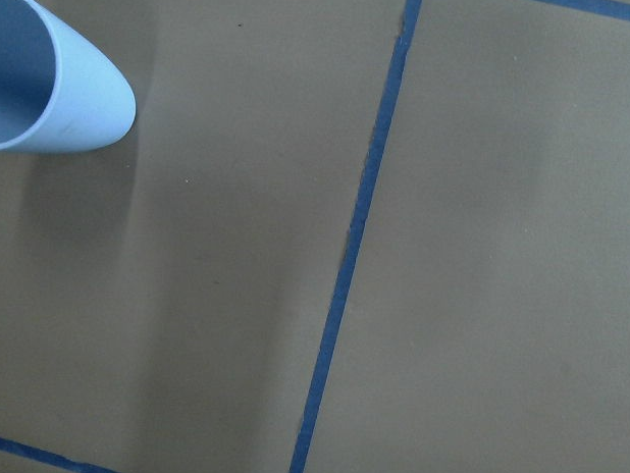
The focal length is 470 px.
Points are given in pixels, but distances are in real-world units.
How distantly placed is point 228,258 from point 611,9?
0.974ft

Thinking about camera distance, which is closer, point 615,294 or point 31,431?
point 615,294

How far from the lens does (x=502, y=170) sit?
309mm

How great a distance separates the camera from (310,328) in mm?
328

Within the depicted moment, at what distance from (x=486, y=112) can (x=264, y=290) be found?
0.624 feet

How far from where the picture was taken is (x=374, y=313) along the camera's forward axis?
324 millimetres

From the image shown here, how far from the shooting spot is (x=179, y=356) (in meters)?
0.338

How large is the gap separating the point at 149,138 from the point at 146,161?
0.053 feet

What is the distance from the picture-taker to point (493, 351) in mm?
319

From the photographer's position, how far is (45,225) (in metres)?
0.338

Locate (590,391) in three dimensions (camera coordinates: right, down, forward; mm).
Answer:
(186, 105, 316)

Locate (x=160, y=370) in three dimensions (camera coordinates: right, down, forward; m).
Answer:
(-0.111, 0.096, 0.340)

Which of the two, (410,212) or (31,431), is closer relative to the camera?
(410,212)

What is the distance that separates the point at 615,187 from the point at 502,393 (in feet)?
0.512

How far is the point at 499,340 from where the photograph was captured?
318 millimetres

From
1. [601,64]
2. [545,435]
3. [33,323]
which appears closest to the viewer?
[601,64]

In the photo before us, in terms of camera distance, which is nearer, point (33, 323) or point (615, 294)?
point (615, 294)

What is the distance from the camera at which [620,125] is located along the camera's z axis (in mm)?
300

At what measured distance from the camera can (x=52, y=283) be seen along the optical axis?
0.341 metres

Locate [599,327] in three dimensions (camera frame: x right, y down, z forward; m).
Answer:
(0.190, 0.061, 0.312)

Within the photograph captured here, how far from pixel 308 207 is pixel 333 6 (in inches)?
5.24

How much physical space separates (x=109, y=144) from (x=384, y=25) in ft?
0.655

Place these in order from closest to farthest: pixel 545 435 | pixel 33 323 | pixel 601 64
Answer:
pixel 601 64
pixel 545 435
pixel 33 323
